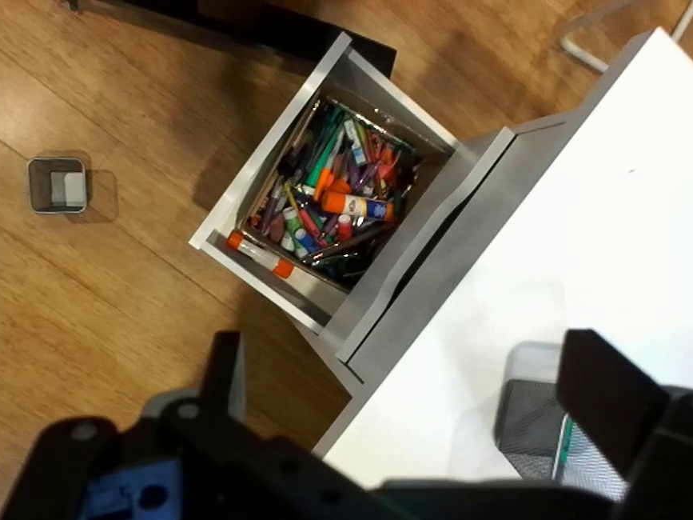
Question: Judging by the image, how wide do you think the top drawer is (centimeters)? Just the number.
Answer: 23.7

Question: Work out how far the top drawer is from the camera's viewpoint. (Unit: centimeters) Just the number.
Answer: 83.6

